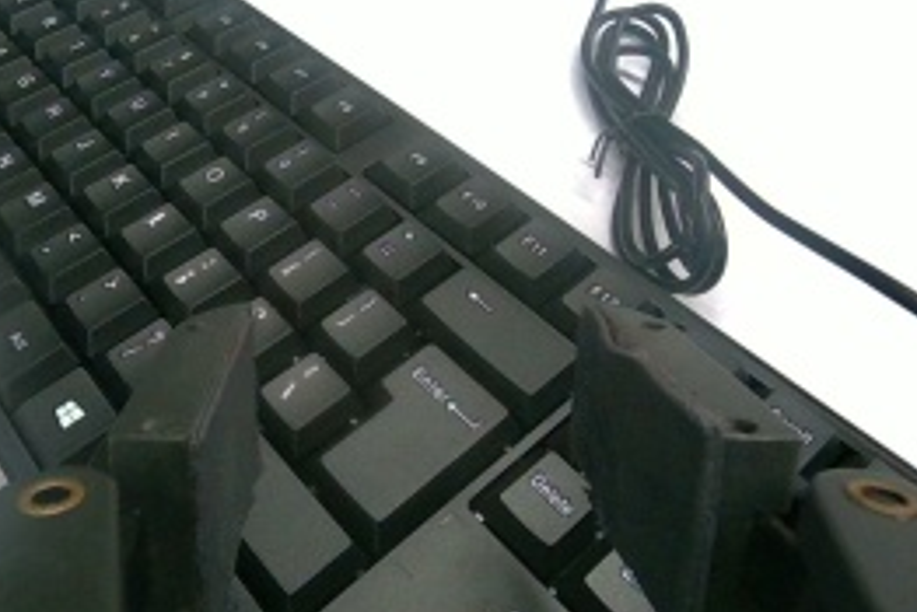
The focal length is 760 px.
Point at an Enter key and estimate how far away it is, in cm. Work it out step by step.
Pixel: (432, 410)
Edges: (340, 502), (476, 386)
Apparent size = sqrt((476 - 340)**2 + (502 - 386)**2) = 179 px
Physical size ~ 3.4 cm
Depth = focal length * physical size / apparent size = 760 * 3.4 / 179 = 14.4 cm
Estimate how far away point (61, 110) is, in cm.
20.6
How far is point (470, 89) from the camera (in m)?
0.238
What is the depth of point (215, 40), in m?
0.223
